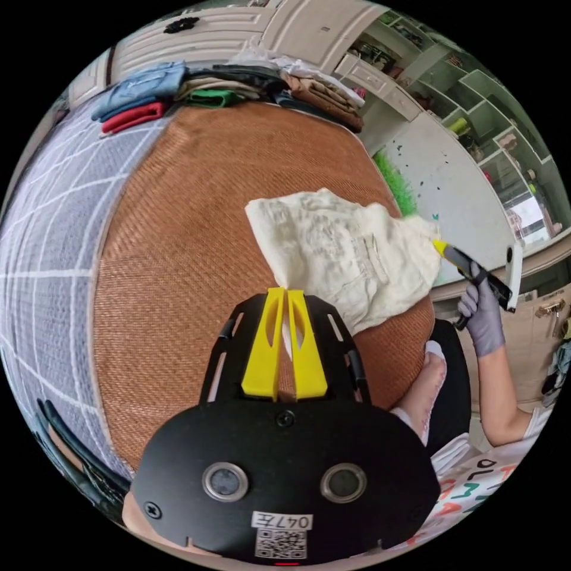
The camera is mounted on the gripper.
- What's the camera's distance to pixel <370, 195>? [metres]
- 0.496 metres
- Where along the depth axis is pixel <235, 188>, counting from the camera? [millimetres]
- 326 millimetres
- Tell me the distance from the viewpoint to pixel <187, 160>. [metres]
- 0.300 metres
